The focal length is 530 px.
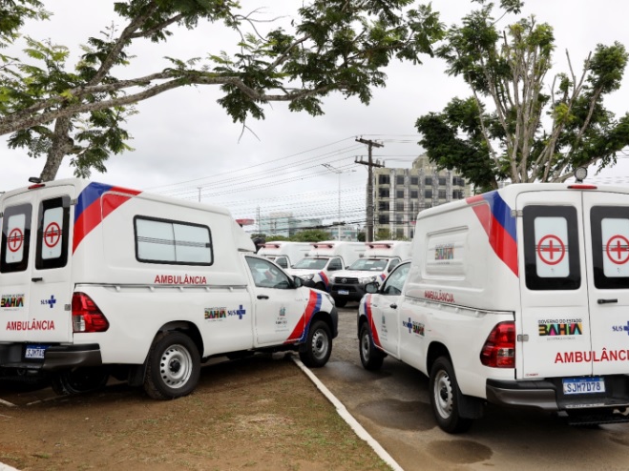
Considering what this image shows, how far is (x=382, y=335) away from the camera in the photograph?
7543 mm

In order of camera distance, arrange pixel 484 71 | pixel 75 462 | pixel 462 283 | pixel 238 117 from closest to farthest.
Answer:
pixel 75 462 < pixel 462 283 < pixel 238 117 < pixel 484 71

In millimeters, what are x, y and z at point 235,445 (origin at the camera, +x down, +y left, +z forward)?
(1862, 699, 4676)

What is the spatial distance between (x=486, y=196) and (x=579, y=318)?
1.33 metres

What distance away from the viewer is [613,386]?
14.7 feet

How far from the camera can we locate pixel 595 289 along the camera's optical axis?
4.55 metres

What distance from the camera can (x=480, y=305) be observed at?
15.2 feet

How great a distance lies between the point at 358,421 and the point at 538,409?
1.97 metres

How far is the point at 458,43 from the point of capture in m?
15.0

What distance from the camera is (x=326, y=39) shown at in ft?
23.2

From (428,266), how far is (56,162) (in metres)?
6.50

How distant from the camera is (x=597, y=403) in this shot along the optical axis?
434 centimetres

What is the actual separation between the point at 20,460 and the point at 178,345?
232 cm

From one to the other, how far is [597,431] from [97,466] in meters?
4.75

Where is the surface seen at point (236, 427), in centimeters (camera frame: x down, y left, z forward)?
(190, 77, 521)

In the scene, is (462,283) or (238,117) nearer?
(462,283)

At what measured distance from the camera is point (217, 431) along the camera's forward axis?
5.08 m

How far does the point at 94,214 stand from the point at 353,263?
50.4 feet

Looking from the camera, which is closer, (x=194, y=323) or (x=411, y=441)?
(x=411, y=441)

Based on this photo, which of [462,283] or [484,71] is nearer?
[462,283]

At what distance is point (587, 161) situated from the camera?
15.6 m

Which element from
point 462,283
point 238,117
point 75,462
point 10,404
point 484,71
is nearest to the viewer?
point 75,462

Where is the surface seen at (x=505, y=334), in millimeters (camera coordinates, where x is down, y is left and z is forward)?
(822, -1588, 4328)
